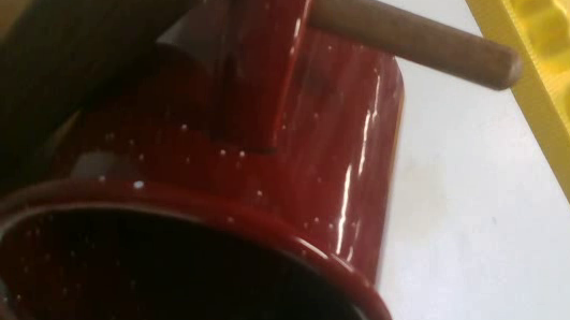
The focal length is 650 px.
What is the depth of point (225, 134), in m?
0.133
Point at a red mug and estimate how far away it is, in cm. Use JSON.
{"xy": [216, 189], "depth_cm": 12.5}
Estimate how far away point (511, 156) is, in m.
0.461
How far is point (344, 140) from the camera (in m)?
0.152
